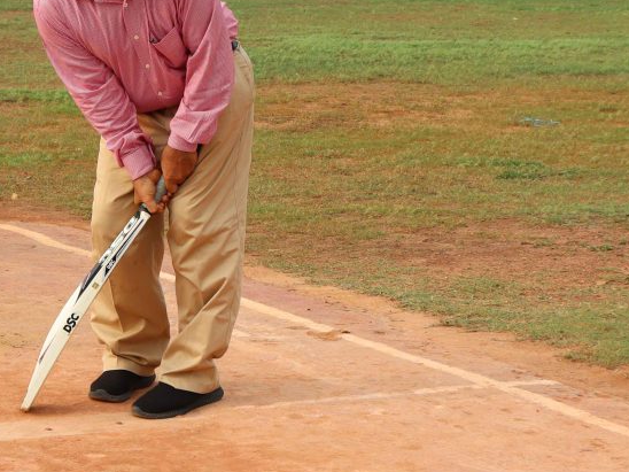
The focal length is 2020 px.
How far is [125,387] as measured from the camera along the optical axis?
6409 mm

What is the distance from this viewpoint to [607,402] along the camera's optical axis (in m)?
6.46

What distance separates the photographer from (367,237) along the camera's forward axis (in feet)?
31.1

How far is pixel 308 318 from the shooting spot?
7632 millimetres

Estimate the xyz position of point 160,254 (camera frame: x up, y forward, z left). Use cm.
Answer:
(-6, 639, 49)

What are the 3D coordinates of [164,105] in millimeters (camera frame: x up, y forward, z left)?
(406, 6243, 465)

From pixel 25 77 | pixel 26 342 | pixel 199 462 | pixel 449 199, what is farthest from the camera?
pixel 25 77

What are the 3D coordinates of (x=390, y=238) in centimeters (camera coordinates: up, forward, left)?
(-1, 944, -36)

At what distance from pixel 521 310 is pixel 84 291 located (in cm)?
226

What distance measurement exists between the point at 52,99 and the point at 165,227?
318 inches

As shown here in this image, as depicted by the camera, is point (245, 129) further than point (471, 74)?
No

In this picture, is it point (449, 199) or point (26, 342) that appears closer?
point (26, 342)

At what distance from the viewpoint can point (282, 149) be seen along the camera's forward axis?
1214 cm

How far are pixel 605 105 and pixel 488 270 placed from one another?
5.68 meters

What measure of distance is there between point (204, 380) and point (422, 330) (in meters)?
1.47

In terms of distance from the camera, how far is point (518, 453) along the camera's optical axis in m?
5.80

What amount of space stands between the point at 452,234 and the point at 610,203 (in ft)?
3.97

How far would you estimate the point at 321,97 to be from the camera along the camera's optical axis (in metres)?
14.4

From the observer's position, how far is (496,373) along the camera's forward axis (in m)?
6.78

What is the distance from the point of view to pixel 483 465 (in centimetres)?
566

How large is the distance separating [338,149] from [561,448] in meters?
6.41

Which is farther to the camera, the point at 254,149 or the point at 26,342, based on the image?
the point at 254,149

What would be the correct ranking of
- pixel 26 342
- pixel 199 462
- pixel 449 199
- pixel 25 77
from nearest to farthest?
pixel 199 462 → pixel 26 342 → pixel 449 199 → pixel 25 77
